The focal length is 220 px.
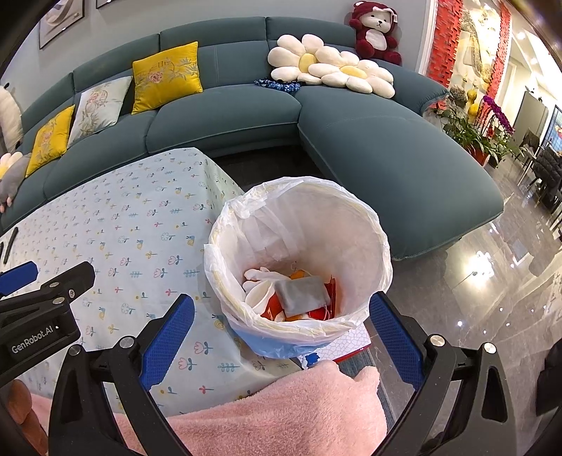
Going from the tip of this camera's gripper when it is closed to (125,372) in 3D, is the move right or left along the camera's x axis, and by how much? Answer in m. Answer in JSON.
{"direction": "left", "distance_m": 0.054}

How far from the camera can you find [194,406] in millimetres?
175

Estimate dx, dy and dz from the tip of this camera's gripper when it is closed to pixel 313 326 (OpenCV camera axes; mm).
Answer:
(32, 62, 90)

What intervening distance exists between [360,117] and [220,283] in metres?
0.78

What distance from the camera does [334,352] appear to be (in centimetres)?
42.8

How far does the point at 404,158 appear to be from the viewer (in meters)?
0.55

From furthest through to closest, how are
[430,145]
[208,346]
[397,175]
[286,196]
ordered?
[430,145] → [397,175] → [286,196] → [208,346]

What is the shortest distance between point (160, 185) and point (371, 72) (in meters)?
1.35

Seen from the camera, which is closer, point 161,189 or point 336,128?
point 161,189

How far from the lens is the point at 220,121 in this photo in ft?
2.61

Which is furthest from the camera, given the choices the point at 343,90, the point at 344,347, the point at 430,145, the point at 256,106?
the point at 343,90

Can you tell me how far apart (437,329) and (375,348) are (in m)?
0.30

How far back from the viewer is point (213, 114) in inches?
30.97

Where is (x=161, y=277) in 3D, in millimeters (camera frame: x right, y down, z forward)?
(-175, 61, 275)

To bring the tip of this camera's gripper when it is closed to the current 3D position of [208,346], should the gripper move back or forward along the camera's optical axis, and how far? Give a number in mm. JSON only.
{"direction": "forward", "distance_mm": 94}

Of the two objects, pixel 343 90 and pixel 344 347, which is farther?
pixel 343 90

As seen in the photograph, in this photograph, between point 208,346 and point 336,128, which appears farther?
point 336,128

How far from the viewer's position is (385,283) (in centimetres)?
25.1

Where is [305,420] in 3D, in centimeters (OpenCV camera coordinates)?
(1.9, 14.8, 12.7)

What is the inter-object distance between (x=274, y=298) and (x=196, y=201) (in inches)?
8.95

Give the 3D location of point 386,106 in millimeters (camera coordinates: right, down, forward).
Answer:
(499, -619, 826)

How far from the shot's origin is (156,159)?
1.542 feet

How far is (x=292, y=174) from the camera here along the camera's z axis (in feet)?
3.73

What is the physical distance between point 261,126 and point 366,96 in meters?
0.58

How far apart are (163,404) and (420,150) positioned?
87.8 cm

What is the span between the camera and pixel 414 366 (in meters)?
0.06

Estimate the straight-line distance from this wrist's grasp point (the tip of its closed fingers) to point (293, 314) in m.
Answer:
0.28
